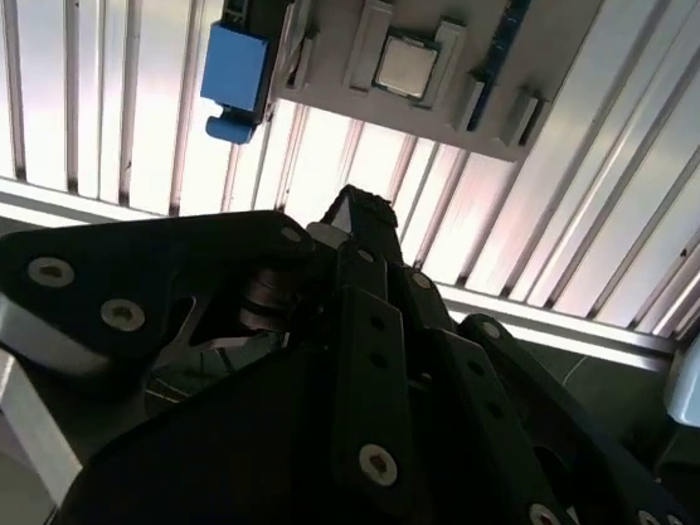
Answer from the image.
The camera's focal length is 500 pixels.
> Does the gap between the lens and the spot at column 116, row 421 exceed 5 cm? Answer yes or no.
Yes.
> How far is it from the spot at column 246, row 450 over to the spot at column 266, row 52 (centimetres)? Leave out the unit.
15.0
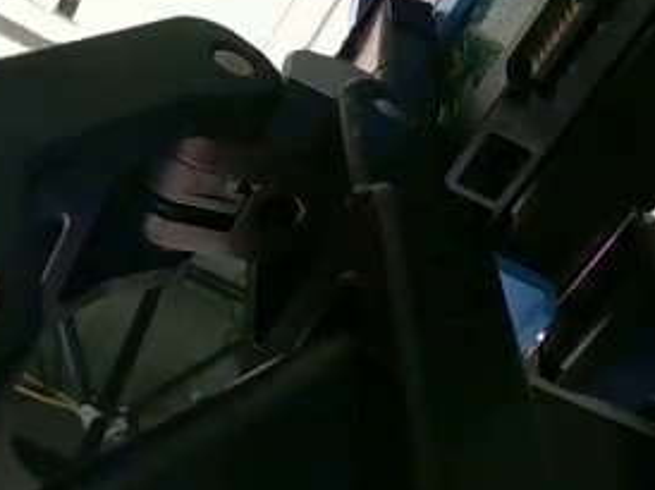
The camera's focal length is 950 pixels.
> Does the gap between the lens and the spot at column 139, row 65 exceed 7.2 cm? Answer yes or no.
Yes.
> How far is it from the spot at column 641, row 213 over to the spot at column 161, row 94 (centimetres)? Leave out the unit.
6.5
